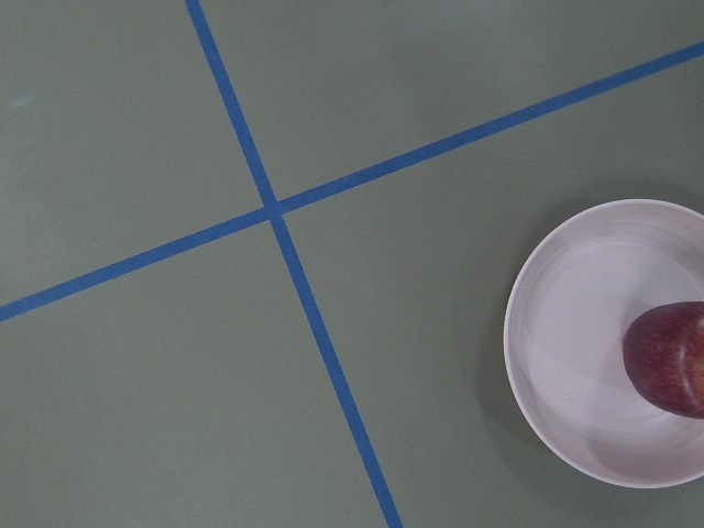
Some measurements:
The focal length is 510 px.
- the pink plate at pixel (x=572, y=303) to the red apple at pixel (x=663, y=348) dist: 3 in
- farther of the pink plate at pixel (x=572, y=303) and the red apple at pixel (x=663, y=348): the pink plate
